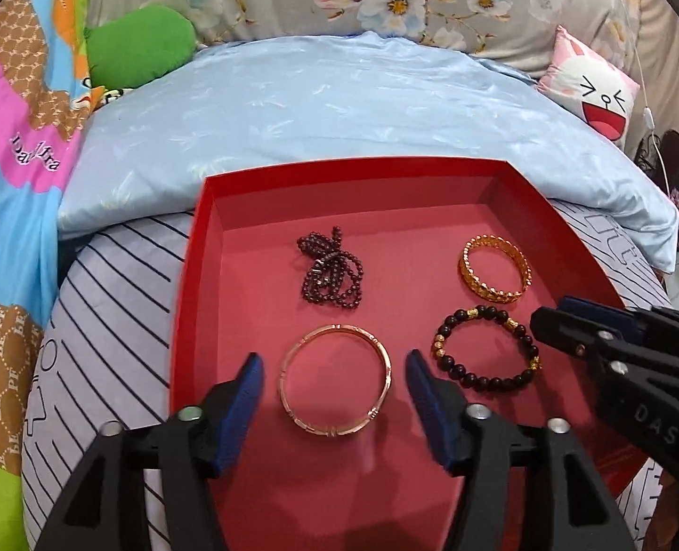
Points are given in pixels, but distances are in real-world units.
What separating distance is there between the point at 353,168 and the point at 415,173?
48mm

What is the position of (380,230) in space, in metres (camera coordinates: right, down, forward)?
(0.030, -0.032, 0.206)

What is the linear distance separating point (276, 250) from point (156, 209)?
111 millimetres

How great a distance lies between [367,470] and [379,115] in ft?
1.004

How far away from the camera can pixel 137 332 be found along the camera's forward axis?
0.148m

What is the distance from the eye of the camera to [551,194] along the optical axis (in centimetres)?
24.1

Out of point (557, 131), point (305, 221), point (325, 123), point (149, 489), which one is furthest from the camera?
point (557, 131)

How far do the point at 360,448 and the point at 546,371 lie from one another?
4.80 inches

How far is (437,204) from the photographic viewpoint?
8.89 inches

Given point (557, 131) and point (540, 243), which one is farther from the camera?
point (557, 131)

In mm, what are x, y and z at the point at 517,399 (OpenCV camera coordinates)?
(100, 69, 129)

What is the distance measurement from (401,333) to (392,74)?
46.6 cm

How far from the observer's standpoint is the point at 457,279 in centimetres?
18.2

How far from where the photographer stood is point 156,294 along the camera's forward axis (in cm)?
16.7

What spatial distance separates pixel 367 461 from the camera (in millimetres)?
113

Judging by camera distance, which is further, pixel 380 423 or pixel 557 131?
pixel 557 131

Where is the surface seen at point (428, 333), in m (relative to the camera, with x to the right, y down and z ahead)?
(0.050, 0.033, 0.157)

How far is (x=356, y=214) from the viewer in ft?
0.706

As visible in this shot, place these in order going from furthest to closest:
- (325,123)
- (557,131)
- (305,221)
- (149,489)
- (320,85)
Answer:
1. (557,131)
2. (320,85)
3. (325,123)
4. (305,221)
5. (149,489)

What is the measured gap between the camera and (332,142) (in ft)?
0.744

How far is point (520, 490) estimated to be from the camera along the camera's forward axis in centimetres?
9.7

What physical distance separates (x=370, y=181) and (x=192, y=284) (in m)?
0.137

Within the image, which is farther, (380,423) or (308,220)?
(308,220)
